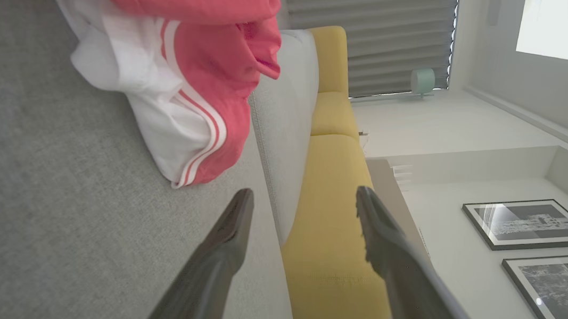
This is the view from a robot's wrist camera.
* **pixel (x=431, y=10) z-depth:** 10 ft
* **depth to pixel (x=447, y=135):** 7 ft
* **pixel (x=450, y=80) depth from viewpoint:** 11 ft
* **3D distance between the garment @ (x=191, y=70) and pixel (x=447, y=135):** 8 ft
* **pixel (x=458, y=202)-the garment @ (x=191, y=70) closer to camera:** The garment @ (x=191, y=70)
